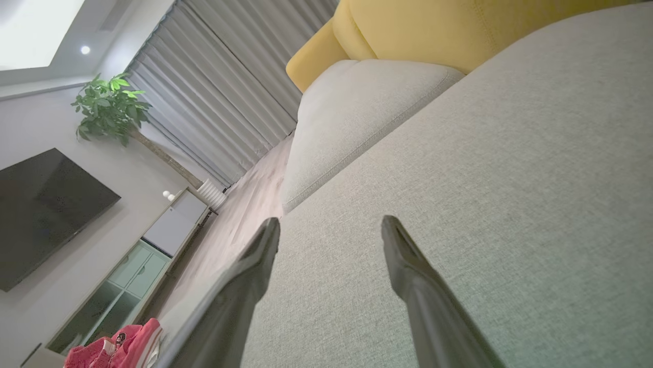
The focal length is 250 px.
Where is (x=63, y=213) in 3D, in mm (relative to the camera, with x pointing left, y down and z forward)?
(2209, 78, 2018)

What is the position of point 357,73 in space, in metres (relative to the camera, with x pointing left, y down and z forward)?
(-0.135, -0.582, 1.110)

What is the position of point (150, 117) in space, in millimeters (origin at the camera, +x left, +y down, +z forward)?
(2532, -1254, 3555)

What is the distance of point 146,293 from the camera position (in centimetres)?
196.6

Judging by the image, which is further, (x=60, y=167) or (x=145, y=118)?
(x=145, y=118)

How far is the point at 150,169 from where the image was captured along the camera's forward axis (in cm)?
311.9

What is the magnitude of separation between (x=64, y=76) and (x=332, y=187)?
4.17 m

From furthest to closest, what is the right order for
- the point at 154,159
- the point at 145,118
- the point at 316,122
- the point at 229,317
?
the point at 154,159
the point at 145,118
the point at 316,122
the point at 229,317

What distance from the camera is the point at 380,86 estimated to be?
2.290 ft

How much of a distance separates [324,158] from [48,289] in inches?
95.75

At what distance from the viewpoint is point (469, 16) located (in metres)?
0.46

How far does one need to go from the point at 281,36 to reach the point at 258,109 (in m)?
0.96

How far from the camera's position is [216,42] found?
312.9cm

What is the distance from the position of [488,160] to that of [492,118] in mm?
68

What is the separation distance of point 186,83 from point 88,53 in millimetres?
1103

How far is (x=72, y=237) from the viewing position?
2.00m

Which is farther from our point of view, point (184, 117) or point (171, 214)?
point (184, 117)

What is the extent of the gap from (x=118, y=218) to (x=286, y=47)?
275.9 cm

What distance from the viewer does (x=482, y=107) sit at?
0.28 meters

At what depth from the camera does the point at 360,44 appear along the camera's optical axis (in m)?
1.50

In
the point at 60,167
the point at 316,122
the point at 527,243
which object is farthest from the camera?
the point at 60,167

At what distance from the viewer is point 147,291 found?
1980 millimetres
